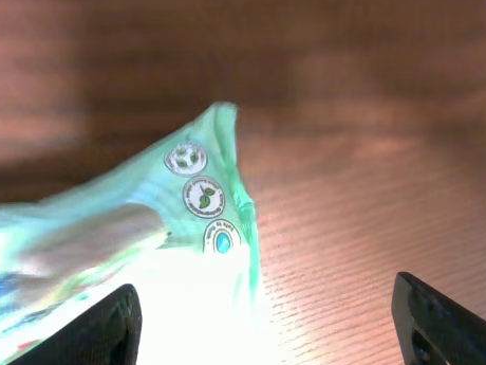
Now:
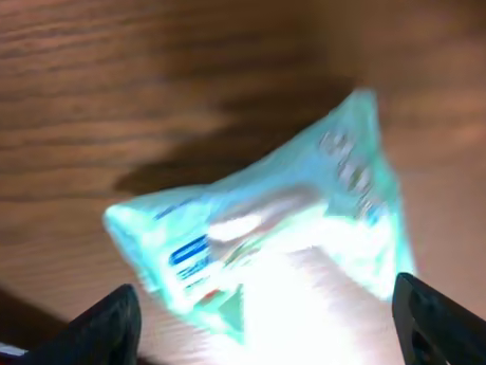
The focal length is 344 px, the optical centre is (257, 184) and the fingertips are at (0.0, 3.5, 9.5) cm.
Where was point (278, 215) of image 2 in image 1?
[108, 245]
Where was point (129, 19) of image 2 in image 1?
out of view
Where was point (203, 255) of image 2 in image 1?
[8, 300]
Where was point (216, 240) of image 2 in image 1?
[27, 278]
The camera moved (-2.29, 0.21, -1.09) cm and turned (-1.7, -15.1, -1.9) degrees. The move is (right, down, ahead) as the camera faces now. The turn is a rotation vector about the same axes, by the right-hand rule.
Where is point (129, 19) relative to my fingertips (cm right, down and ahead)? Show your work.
Match in image 1: out of view, so can't triangulate
Depth ≈ 15.3 cm
Right of the camera = (x - centre x) * depth / focal length = (129 - 257) * 15.3 / 344 = -5.7 cm
Down from the camera = (y - centre y) * depth / focal length = (19 - 184) * 15.3 / 344 = -7.3 cm
Offset = (right, down, depth) - fingertips = (-5.7, -7.3, 15.3) - (0.0, 3.5, 9.5) = (-5.7, -10.8, 5.8) cm
Would the fingertips close on that exact spot? no
